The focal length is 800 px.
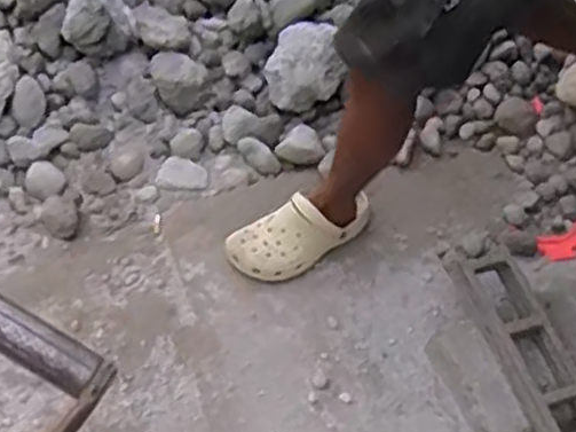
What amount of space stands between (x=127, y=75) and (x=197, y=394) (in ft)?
2.314

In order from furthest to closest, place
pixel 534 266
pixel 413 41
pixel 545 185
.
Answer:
pixel 545 185, pixel 534 266, pixel 413 41

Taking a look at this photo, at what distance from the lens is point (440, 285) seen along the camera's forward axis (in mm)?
1430

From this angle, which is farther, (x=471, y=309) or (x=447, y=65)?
(x=471, y=309)

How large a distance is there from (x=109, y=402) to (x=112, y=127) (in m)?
0.588

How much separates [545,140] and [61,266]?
3.279 feet

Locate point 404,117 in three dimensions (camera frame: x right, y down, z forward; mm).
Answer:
(164, -138, 1131)

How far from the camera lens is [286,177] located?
60.97 inches

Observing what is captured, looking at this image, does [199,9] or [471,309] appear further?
[199,9]

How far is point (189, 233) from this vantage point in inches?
57.44

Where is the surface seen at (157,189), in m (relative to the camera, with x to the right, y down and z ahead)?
(-0.250, -0.050, 1.531)

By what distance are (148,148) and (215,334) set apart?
1.444ft

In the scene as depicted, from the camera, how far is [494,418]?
118.8 centimetres

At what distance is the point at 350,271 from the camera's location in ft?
4.669

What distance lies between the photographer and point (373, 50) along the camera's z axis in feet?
3.212

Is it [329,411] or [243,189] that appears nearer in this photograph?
[329,411]

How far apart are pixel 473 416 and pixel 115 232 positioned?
0.715 metres

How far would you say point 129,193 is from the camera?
1.529m

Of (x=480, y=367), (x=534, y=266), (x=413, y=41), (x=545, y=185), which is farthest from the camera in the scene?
(x=545, y=185)

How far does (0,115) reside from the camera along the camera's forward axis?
1.566 m

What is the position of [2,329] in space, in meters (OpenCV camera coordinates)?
(-0.189, 0.075, 0.527)

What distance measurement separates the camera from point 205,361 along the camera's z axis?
1.295 meters

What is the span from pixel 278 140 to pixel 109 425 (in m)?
0.638
